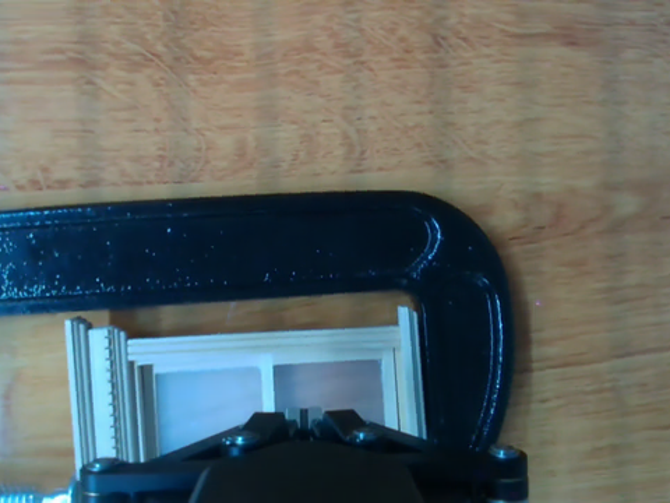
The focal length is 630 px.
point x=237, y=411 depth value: 283 mm
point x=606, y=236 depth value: 300 mm
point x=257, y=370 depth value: 284 mm
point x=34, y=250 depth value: 269 mm
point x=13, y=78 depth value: 278 mm
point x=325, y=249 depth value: 278 mm
